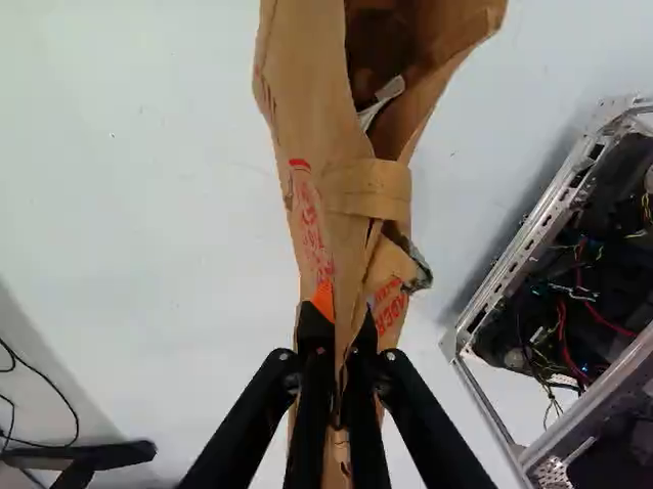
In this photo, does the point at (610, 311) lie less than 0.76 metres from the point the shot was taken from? yes
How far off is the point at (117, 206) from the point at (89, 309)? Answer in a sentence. The point at (89, 309) and the point at (117, 206) are 287 millimetres apart.
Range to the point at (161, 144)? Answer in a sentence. Measured from the camera, the point at (161, 144) is 462 millimetres away.
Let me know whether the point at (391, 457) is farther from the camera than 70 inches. no
